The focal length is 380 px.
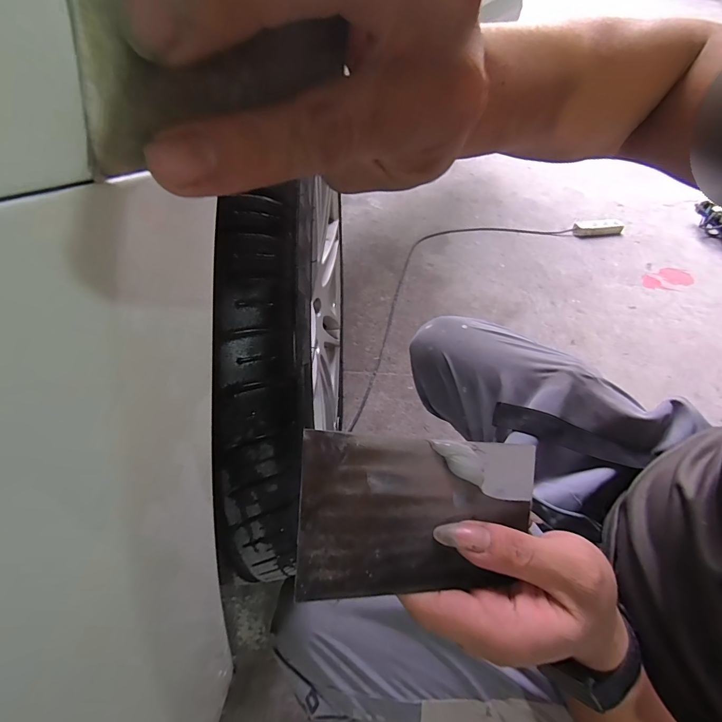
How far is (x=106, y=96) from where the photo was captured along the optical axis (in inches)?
3.22

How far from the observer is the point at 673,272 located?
115.1 cm

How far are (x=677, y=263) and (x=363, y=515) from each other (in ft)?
4.819

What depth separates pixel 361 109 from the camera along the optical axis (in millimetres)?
101

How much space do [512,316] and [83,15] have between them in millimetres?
1103

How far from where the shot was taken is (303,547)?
0.169 meters

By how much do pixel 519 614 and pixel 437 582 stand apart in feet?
0.127

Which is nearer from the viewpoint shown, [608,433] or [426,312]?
[608,433]

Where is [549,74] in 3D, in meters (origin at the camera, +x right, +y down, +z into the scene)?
(0.103, -0.157, 0.206)

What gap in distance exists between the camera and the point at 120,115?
0.084 metres

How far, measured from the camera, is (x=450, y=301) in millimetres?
1098

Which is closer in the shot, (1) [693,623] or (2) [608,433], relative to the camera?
(1) [693,623]

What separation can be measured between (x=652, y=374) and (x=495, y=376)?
27.30 inches

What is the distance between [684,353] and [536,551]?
1.107m

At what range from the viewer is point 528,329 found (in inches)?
40.67

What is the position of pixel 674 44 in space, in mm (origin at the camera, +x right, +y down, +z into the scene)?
(197, -199, 236)

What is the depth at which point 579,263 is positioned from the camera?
1207 mm

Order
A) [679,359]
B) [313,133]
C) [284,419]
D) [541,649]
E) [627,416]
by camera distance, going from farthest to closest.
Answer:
[679,359]
[627,416]
[284,419]
[541,649]
[313,133]

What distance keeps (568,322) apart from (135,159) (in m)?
1.132

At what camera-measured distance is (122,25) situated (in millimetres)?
80

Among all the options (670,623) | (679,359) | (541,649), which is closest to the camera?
(541,649)

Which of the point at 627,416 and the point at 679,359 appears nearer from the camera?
the point at 627,416

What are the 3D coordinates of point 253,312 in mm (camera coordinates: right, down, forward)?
(-70, -31, 243)
